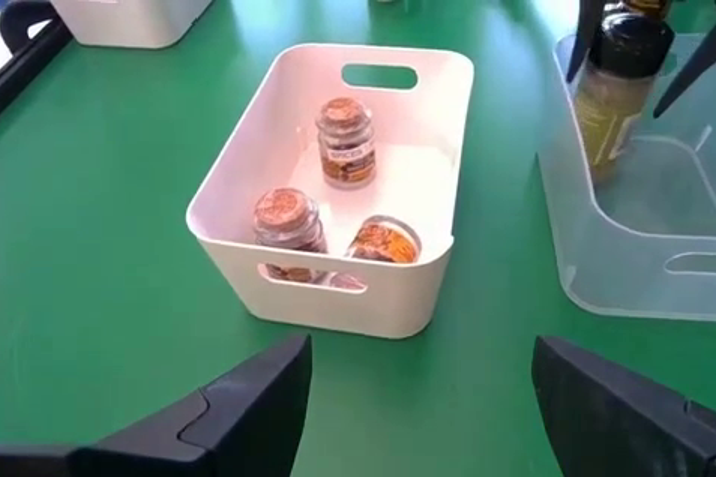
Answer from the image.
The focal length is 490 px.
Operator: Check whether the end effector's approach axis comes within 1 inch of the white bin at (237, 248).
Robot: no
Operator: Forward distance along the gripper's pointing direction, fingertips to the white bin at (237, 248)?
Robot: The white bin at (237, 248) is 13.0 centimeters ahead.
